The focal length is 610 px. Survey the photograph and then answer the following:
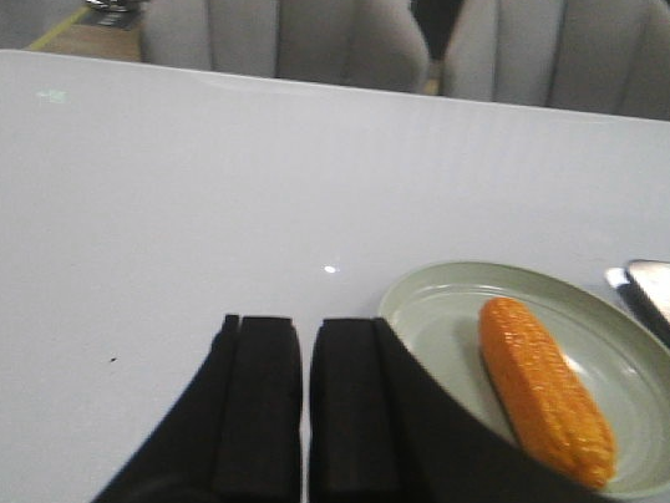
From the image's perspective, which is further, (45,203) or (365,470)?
(45,203)

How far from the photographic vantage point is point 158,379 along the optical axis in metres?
0.367

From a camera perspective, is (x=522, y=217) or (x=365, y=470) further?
(x=522, y=217)

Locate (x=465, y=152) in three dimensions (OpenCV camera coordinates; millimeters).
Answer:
(153, -117, 721)

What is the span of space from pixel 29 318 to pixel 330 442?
0.365 metres

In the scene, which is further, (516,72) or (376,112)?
(516,72)

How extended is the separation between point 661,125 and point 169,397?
0.837 metres

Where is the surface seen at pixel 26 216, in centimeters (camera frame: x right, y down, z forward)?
(-24.8, -2.9, 48.4)

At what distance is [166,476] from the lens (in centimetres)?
7.1

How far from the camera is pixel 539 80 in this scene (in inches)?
46.13

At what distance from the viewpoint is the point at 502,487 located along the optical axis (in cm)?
6.8

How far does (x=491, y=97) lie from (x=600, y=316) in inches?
30.98

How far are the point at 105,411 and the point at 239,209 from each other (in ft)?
0.779

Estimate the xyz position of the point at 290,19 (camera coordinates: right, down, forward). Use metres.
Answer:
(-0.080, -0.419, 1.081)

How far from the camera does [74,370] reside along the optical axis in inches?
14.26

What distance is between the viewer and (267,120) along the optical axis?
717mm

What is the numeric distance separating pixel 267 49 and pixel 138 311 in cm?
79.5

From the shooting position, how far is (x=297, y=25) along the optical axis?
3.553 ft

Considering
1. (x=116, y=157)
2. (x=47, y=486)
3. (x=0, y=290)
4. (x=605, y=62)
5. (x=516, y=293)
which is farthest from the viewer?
(x=605, y=62)

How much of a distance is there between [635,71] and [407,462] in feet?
4.054

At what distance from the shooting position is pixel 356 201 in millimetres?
583

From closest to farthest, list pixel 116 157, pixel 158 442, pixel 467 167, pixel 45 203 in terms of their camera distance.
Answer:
pixel 158 442
pixel 45 203
pixel 116 157
pixel 467 167

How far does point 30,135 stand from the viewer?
59.7 cm
